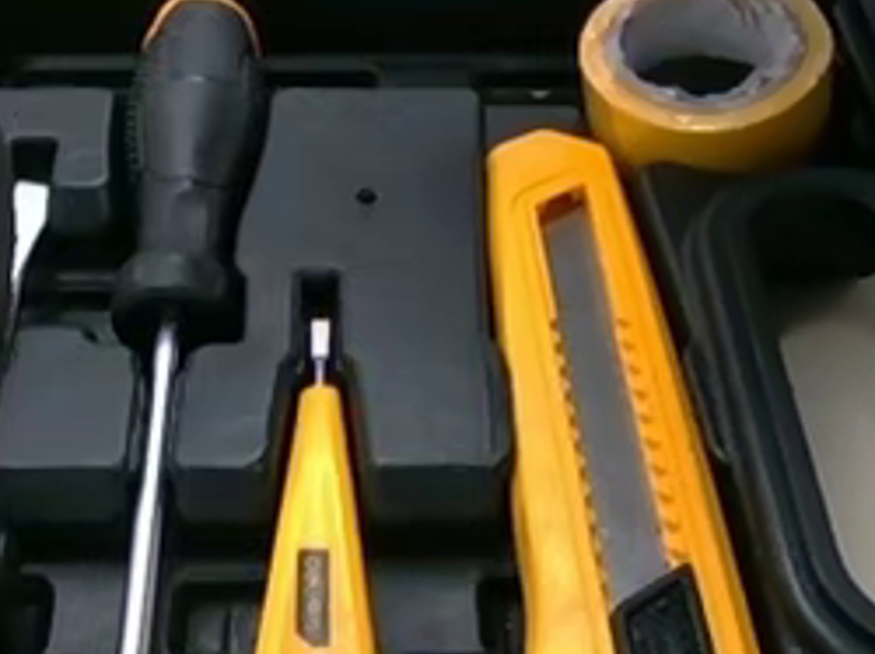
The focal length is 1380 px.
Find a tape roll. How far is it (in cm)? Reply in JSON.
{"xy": [708, 61], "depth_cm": 26.2}
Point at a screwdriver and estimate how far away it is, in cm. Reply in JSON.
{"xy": [194, 99], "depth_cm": 24.8}
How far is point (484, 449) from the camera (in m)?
0.21
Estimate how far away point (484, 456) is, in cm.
20.4
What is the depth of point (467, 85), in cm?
27.4
